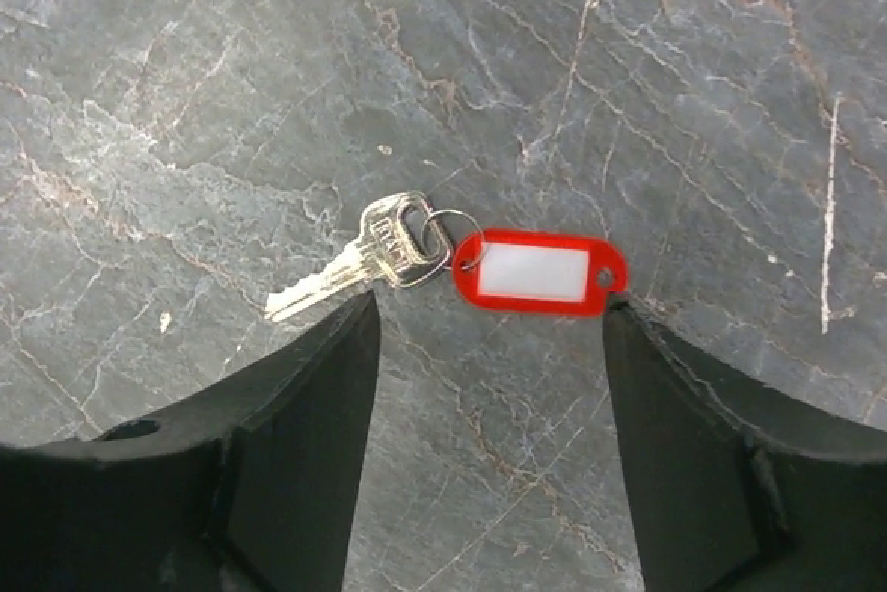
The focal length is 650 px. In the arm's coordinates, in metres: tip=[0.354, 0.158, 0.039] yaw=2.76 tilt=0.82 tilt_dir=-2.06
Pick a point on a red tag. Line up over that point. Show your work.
Red tag: at (530, 272)
Spot straight below the gripper: (479, 286)
Error right in the image ≈ 0.014 m
Error up in the image ≈ 0.003 m
Image right, in the arm's axes = (cos(yaw), sin(yaw)) = (cos(2.76), sin(2.76)) = (-0.928, 0.372)
Image up, in the arm's axes = (-sin(yaw), cos(yaw)) = (-0.372, -0.928)
Move = error right * image right + error up * image up = 0.014 * (-0.928, 0.372) + 0.003 * (-0.372, -0.928) = (-0.014, 0.002) m
Target = tip + move = (0.354, 0.158) + (-0.014, 0.002) = (0.340, 0.160) m
Length of the move = sqrt((-0.014)^2 + 0.002^2) = 0.014 m
Lined up to begin with (within 0.02 m)? 0.014 < 0.02, so yes
